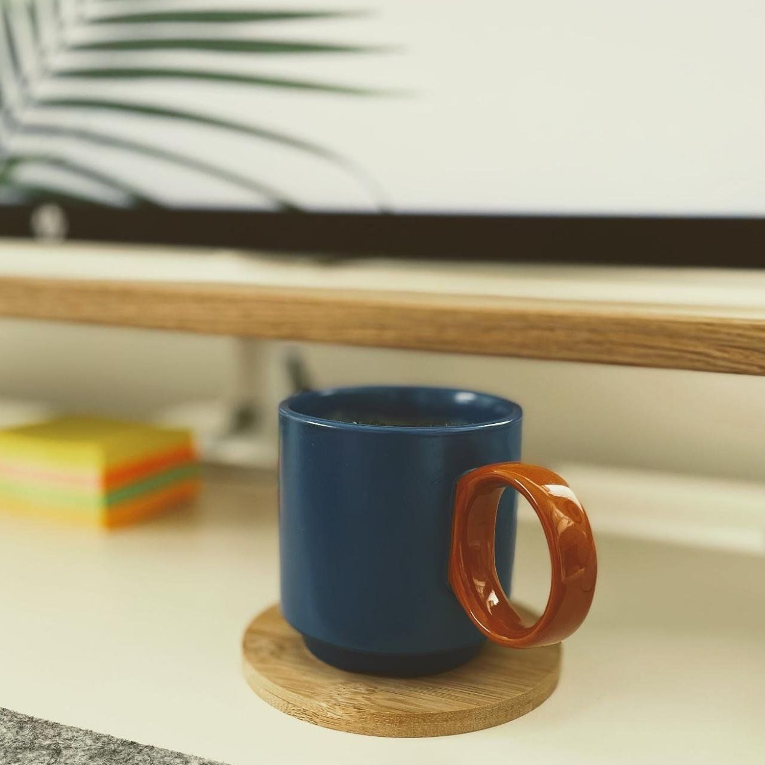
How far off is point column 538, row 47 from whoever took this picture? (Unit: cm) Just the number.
68.7
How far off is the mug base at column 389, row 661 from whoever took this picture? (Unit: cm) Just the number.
52.0
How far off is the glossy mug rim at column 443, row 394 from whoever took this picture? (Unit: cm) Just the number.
57.0
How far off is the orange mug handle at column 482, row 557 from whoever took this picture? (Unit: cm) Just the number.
51.1
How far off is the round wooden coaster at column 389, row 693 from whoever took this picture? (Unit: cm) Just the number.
51.6
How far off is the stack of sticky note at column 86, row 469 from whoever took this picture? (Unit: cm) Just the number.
71.0
